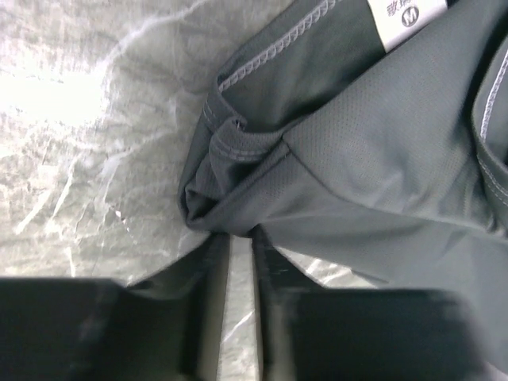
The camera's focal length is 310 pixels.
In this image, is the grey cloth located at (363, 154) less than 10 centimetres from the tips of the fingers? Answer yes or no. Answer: yes
